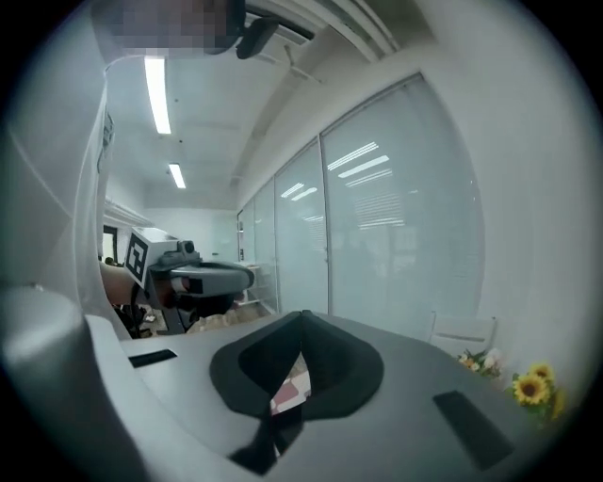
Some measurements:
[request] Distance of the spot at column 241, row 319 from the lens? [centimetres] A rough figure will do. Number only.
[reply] 189
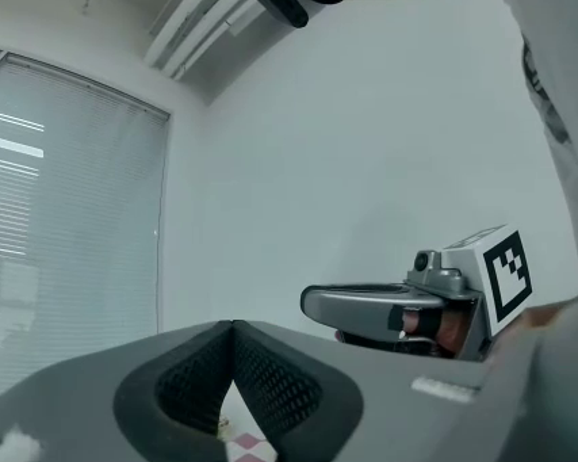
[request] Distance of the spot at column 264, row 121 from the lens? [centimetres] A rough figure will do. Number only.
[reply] 105
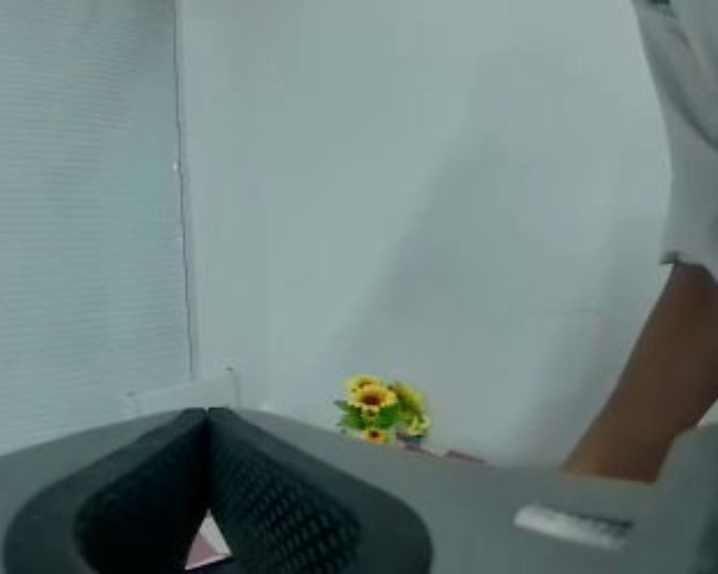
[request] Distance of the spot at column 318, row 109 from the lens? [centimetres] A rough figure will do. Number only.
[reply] 100
